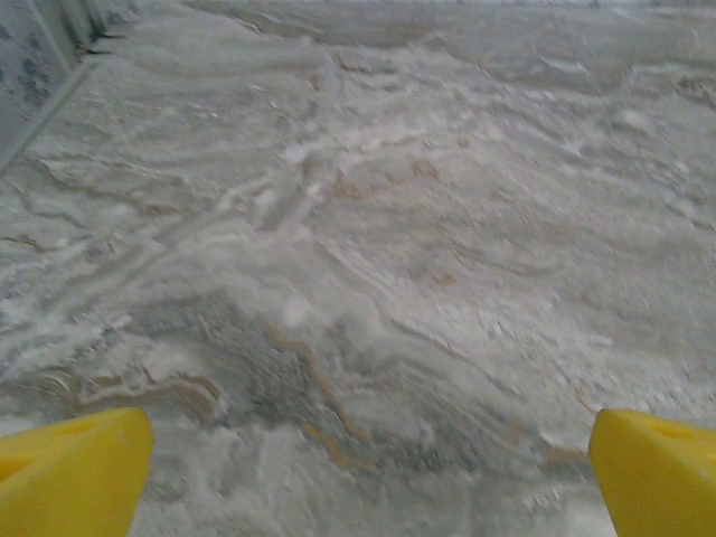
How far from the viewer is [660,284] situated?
19.1cm

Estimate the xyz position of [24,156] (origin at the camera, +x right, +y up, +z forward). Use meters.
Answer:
(-0.200, 0.067, 0.256)

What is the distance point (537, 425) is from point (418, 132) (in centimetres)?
17.7

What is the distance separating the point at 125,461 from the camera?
87 millimetres

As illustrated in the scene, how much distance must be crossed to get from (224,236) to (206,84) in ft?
0.485

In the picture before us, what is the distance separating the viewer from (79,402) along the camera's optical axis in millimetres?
162

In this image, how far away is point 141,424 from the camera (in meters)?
0.094

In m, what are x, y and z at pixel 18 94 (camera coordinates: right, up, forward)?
(-0.278, 0.141, 0.350)

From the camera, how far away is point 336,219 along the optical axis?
21.8 cm

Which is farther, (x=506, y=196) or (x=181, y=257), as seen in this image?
(x=506, y=196)

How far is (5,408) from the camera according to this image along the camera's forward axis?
161mm

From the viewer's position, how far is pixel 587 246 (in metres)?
0.205

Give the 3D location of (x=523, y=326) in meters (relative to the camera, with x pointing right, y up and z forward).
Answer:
(0.065, -0.023, 0.179)

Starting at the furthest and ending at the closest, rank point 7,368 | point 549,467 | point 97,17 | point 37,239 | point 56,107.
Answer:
point 97,17 > point 56,107 > point 37,239 > point 7,368 > point 549,467

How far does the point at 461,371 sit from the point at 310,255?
0.280ft

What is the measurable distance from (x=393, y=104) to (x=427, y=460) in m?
0.216

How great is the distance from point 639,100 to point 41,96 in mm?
463

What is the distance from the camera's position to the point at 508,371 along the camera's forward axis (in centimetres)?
16.7

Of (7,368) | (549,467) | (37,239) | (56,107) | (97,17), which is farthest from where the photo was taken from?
(97,17)

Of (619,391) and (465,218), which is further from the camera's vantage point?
(465,218)

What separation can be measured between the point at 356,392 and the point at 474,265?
0.261 feet

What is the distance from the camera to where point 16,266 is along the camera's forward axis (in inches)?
8.01
